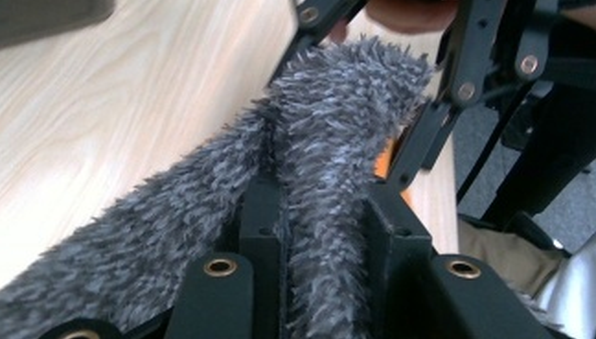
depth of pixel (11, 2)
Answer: approximately 23.7 cm
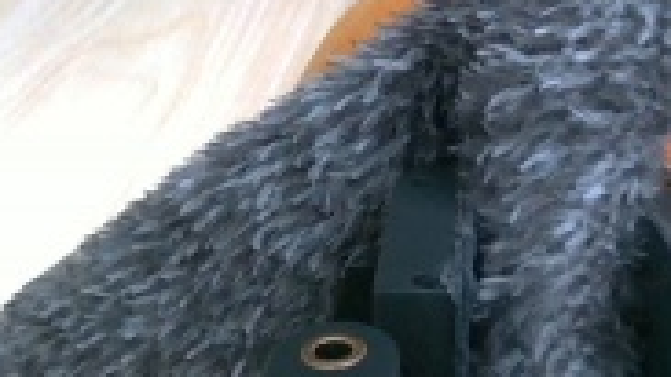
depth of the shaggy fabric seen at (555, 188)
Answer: approximately 8.7 cm
